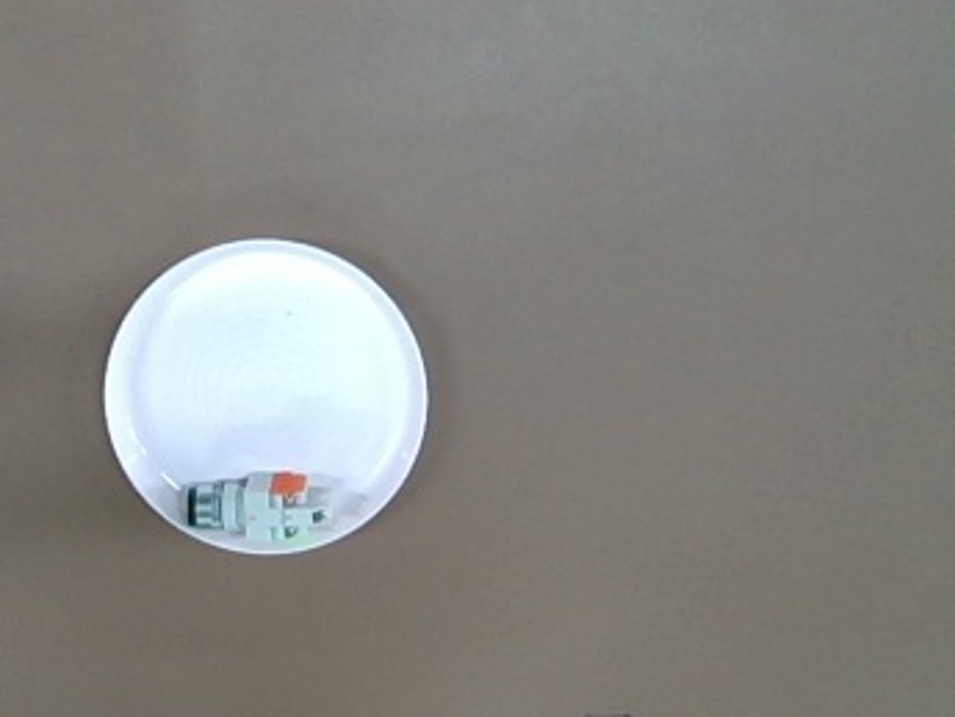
Input: Which side of the image has the pink plate at (267,358) in it, right or left?
Output: left
Input: In normalised coordinates running from -1 at the right edge to +1 at the left edge, is the pink plate at (267,358)'s horizontal coordinate negative or positive?
Output: positive
